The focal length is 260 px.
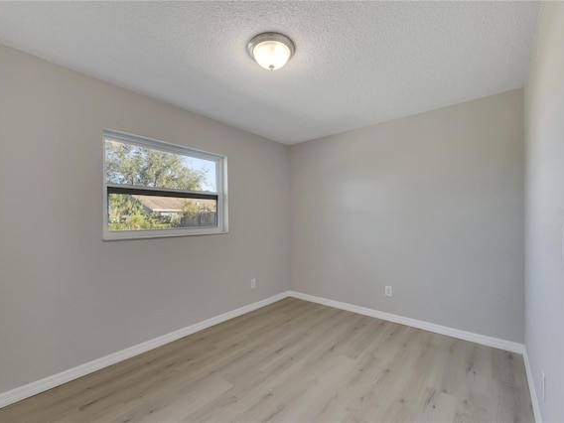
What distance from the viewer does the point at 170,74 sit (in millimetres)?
2056

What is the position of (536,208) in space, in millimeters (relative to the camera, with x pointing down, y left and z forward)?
(-23, -1674, 1732)

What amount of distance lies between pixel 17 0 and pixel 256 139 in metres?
2.49

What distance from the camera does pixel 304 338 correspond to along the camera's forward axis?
265cm

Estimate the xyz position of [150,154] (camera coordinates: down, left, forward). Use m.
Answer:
(-0.57, 1.32, 2.53)

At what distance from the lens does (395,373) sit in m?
2.06

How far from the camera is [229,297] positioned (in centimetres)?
315

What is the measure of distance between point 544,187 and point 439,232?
137 centimetres

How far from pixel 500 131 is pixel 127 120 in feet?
11.4

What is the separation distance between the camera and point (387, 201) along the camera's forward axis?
3.14 m

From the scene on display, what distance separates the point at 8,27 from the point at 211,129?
1705 millimetres

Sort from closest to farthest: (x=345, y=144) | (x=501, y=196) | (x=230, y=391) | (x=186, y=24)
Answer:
(x=186, y=24), (x=230, y=391), (x=501, y=196), (x=345, y=144)

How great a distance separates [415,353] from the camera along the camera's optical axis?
92.5 inches

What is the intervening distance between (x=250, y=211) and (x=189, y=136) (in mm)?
1242

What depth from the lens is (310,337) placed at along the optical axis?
2676 mm

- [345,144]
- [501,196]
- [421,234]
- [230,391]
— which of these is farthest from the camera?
[345,144]

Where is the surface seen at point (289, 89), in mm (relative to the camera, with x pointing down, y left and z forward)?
(-1116, -65, 2348)

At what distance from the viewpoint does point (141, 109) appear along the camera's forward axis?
7.76 ft

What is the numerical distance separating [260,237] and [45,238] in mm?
2290

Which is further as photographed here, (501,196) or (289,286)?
(289,286)

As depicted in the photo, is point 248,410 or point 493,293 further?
point 493,293

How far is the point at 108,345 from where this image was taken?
2.12 m

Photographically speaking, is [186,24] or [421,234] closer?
[186,24]
